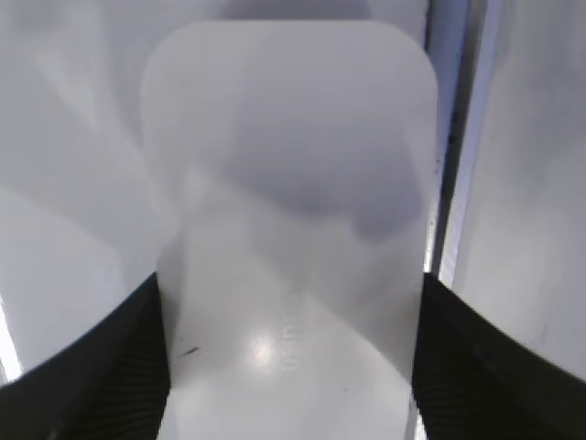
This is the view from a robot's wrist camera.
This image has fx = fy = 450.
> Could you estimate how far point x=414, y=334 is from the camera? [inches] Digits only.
4.2
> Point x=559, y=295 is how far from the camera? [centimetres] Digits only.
17.8
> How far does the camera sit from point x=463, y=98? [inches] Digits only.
5.3
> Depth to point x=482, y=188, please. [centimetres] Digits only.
15.3
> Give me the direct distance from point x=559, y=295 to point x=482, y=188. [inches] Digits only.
2.5
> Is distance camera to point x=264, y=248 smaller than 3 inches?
no
